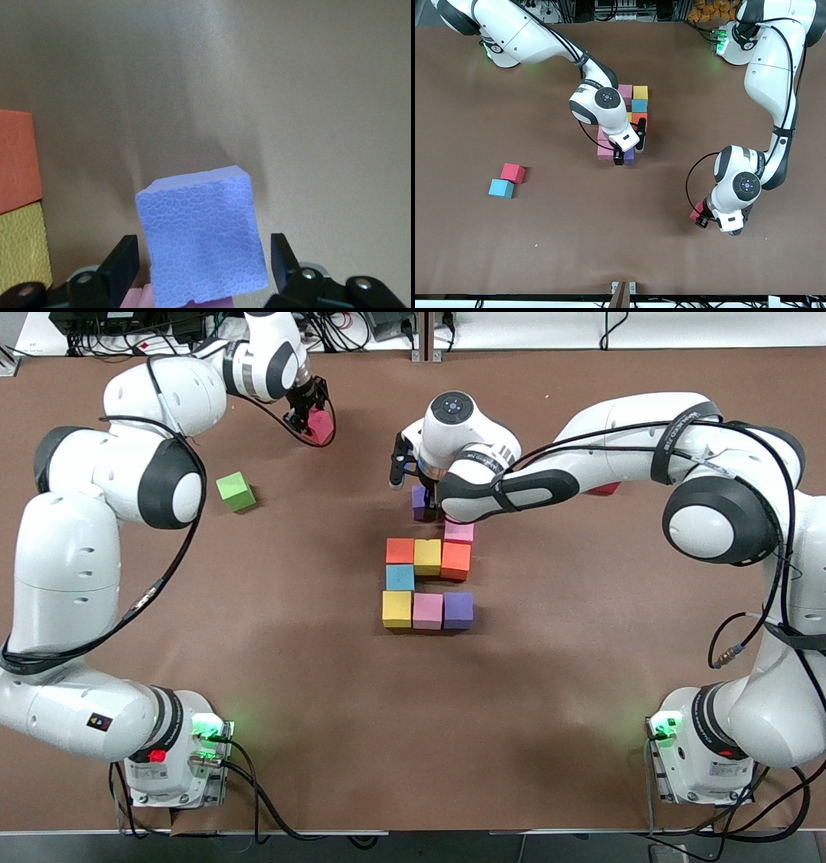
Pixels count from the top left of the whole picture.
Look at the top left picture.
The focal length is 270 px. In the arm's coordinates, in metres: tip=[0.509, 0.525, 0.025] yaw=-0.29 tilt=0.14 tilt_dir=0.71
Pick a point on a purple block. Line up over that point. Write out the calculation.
Purple block: pixel (202, 243)
Spot straight below the gripper: (204, 240)
Error right in the image ≈ -0.002 m
Error up in the image ≈ 0.011 m
Image right, in the arm's axes = (cos(yaw), sin(yaw)) = (cos(-0.29), sin(-0.29)) = (0.958, -0.286)
Image up, in the arm's axes = (-sin(yaw), cos(yaw)) = (0.286, 0.958)
Move = error right × image right + error up × image up = -0.002 × (0.958, -0.286) + 0.011 × (0.286, 0.958) = (0.001, 0.011) m
Target = tip + move = (0.509, 0.525) + (0.001, 0.011) = (0.510, 0.536) m
Distance to move = √(0.001² + 0.011²) = 0.011 m
Lined up already (within 0.02 m)? 0.011 < 0.02, so yes
